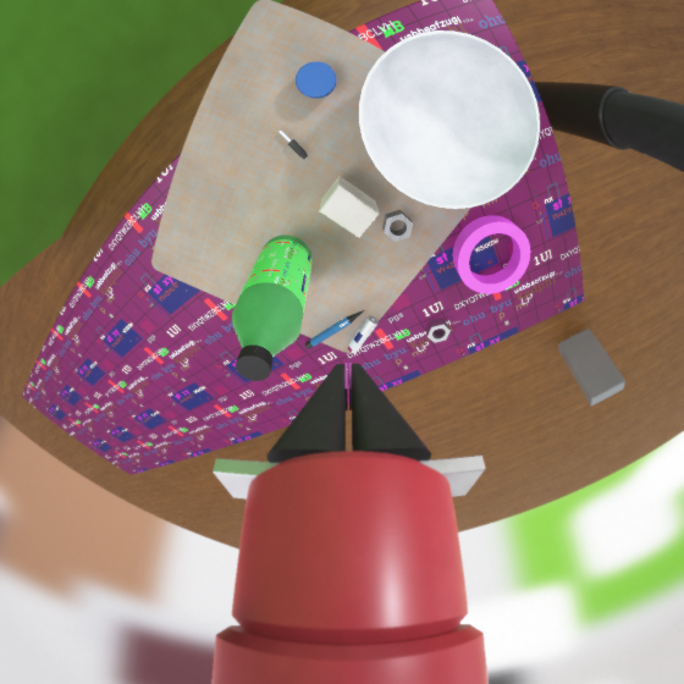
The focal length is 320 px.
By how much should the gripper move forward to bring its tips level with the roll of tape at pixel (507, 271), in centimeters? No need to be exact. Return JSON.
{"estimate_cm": 27}
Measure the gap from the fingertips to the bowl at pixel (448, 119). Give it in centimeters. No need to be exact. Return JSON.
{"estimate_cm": 32}
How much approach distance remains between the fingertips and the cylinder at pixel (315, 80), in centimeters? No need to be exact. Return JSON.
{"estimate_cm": 26}
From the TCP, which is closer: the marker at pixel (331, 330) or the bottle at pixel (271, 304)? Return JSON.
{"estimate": "bottle"}
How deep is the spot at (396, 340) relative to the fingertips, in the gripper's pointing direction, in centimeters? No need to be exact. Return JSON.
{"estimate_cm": 28}
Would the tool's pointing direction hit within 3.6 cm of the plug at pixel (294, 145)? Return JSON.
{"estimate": false}
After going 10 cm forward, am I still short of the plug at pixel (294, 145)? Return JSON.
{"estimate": true}
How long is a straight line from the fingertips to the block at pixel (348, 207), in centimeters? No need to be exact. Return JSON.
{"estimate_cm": 23}
